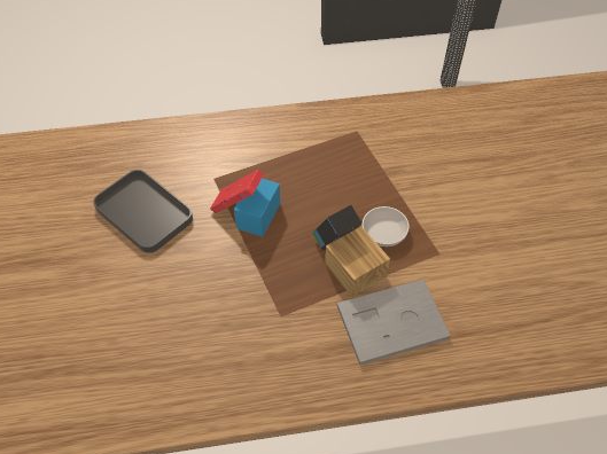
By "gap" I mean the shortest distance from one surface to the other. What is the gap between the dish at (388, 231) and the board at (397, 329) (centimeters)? 8.1 cm
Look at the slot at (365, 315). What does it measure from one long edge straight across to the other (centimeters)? 1.9 cm
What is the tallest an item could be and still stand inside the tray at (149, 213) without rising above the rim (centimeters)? 1.5 cm
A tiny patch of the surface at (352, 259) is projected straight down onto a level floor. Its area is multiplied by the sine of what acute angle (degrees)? 90°
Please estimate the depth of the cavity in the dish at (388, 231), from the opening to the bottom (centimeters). 1.9 cm
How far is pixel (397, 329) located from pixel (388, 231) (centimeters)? 21.0 cm
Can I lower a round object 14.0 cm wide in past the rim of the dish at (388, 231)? No
